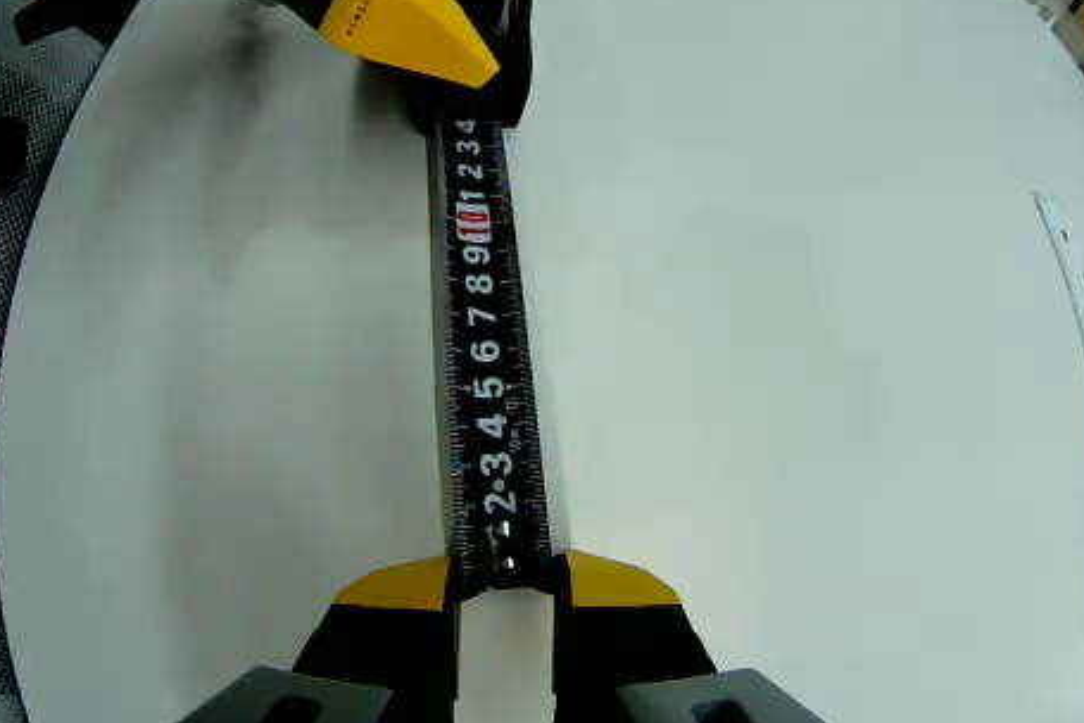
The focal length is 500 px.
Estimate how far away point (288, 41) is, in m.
0.197
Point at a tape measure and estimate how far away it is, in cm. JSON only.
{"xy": [498, 510], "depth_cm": 11.1}
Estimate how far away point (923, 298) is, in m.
0.155
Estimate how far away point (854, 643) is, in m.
0.113
